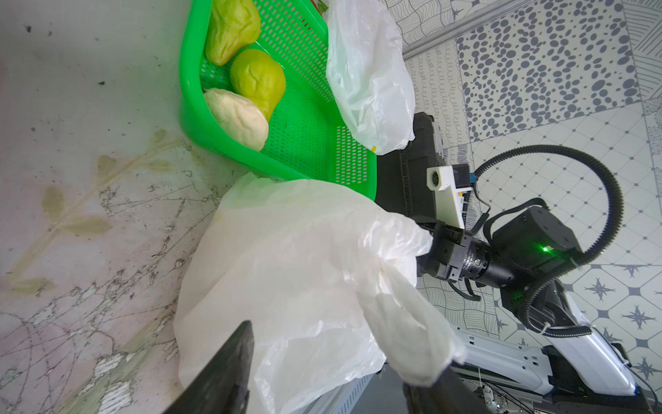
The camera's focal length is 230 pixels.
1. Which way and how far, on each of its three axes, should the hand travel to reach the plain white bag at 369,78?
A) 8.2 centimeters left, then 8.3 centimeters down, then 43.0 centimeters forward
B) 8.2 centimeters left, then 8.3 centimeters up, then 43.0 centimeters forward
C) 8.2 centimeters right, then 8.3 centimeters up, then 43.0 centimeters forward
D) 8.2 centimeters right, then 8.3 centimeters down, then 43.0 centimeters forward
C) 8.2 centimeters right, then 8.3 centimeters up, then 43.0 centimeters forward
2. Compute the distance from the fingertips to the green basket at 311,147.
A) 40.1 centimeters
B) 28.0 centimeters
A) 40.1 centimeters
